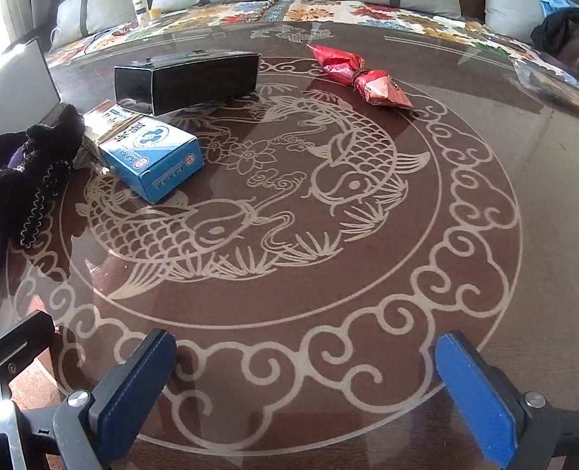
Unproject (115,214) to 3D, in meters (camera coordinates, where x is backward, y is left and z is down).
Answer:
(-0.160, 0.102, -0.013)

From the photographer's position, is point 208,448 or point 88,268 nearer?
point 208,448

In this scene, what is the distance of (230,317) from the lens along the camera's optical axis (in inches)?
4.74

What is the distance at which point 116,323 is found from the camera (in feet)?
0.391

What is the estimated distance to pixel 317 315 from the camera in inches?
4.71

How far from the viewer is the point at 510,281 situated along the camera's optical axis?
0.123 metres

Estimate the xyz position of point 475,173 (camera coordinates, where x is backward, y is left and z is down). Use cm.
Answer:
(-16.9, -11.9, -4.0)

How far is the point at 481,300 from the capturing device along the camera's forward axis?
0.118m

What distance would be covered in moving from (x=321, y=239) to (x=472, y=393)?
93 millimetres

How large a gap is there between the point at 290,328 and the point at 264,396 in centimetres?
2.9

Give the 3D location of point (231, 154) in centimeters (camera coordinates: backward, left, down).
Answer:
(-18.5, 3.6, -5.0)

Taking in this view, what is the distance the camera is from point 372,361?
0.107 metres

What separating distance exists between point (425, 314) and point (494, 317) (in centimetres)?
3.5

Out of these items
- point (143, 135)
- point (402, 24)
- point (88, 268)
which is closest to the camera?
point (88, 268)

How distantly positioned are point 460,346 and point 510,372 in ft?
0.130

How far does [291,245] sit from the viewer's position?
14.1 cm

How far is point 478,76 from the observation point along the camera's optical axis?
10.91 inches

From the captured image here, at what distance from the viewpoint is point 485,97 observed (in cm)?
24.2

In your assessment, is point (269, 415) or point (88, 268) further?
point (88, 268)

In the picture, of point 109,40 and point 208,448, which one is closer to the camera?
point 208,448

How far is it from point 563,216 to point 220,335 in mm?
220

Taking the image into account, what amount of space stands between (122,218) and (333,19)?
0.755 m

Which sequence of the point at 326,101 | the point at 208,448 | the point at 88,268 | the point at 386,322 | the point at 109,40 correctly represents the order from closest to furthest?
the point at 208,448 → the point at 386,322 → the point at 88,268 → the point at 326,101 → the point at 109,40
